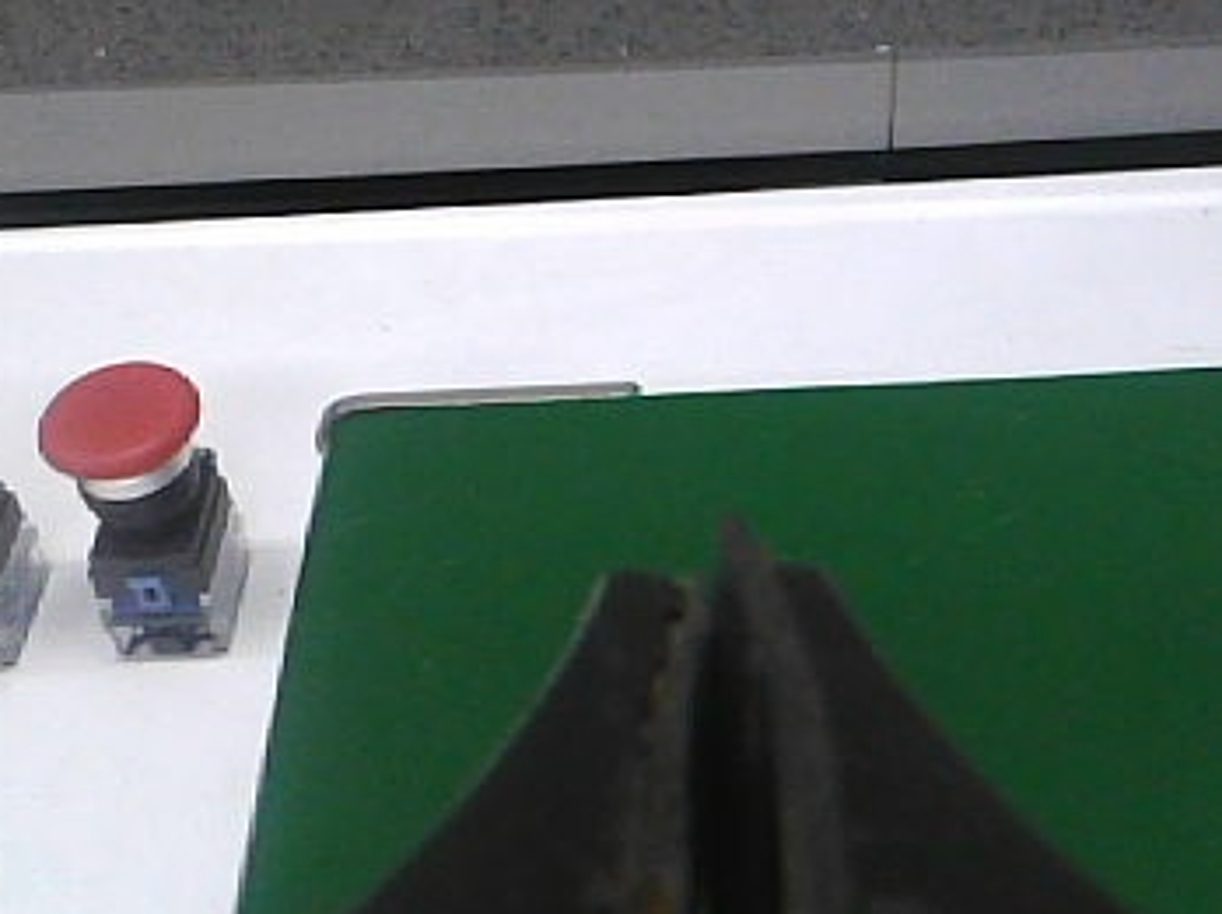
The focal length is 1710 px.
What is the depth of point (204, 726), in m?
0.439
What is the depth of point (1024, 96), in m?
0.588
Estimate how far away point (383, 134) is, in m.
0.588
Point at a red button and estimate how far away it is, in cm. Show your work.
Location: (117, 425)
Endpoints: (40, 420), (197, 420)
Size in pixels = 197 − 40 = 157 px
True size ≈ 3.8 cm
Distance = focal length × true size ÷ size in pixels = 1710 × 3.8 ÷ 157 = 41.4 cm
